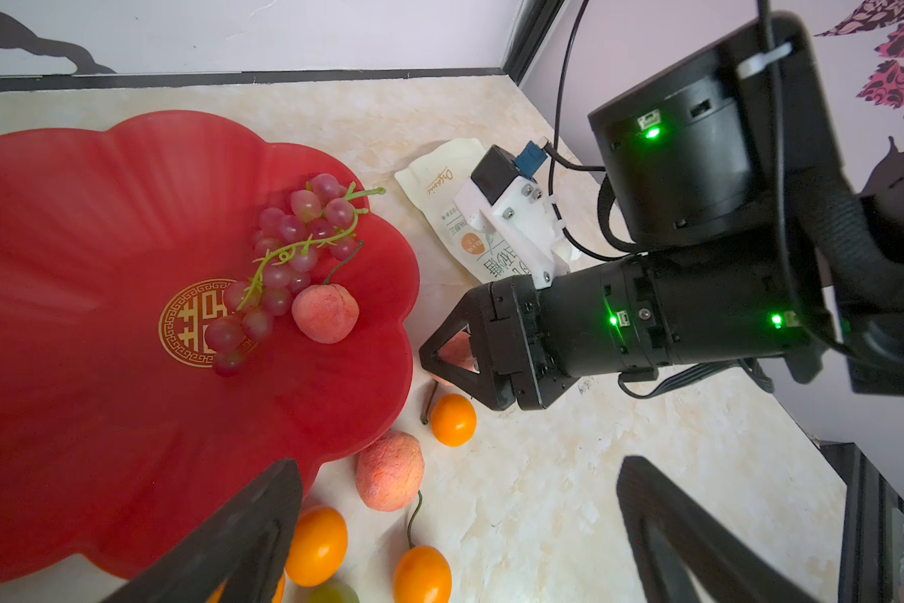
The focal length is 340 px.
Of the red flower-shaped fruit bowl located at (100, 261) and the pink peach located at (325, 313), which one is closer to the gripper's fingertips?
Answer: pink peach
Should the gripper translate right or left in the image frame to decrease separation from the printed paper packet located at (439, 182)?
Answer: left
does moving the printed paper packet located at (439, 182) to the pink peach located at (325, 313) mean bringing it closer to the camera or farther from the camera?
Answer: closer
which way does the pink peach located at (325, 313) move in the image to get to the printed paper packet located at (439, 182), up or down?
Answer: up
